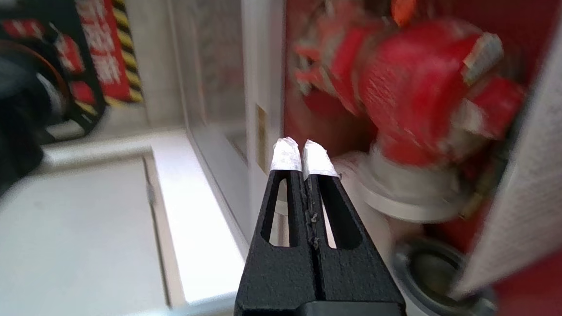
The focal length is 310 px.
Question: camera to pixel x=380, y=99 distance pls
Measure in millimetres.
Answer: I'd estimate 263 mm.

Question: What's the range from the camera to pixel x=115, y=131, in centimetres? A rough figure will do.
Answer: Around 153 cm.

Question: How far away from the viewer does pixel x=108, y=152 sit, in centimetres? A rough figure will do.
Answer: Around 133 cm.

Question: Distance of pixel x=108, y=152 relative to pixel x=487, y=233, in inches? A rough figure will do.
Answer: My estimate is 57 in.

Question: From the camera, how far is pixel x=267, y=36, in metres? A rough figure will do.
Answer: About 0.37 m.

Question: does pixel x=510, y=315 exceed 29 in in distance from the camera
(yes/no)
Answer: no

